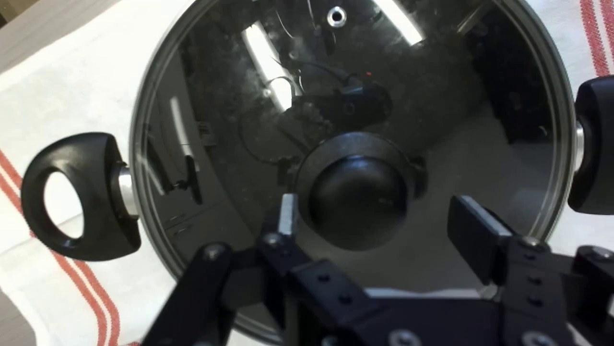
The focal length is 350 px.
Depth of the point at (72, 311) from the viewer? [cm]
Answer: Approximately 34.7 centimeters.
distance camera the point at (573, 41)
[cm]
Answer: Approximately 28.4 centimeters.
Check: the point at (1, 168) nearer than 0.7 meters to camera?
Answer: Yes.
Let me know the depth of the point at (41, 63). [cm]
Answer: Approximately 29.1 centimeters.
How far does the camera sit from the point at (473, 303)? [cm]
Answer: Approximately 9.4 centimeters.
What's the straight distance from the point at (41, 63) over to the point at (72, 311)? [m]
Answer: Approximately 0.234 meters.
